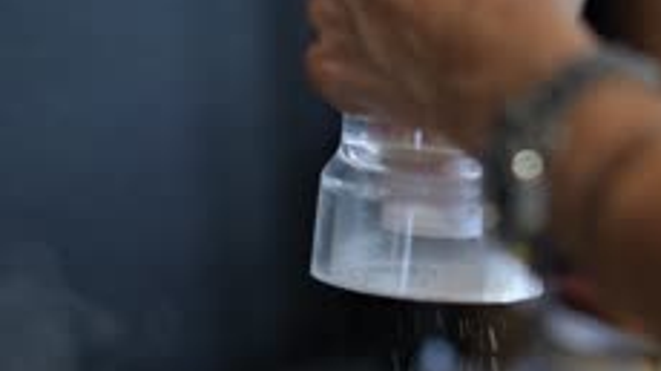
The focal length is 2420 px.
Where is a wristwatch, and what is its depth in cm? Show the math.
Location: (541, 136)
Opposite edges: (492, 214), (613, 44)
Size in pixels = sqrt((613 - 492)^2 + (214 - 44)^2) = 209 px
Real size ≈ 6.0 cm
Distance = focal length * real size / size in pixels = 2420 * 6.0 / 209 = 69.5 cm
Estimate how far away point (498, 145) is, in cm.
70.5
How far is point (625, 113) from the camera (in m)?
0.681
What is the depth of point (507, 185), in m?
0.708
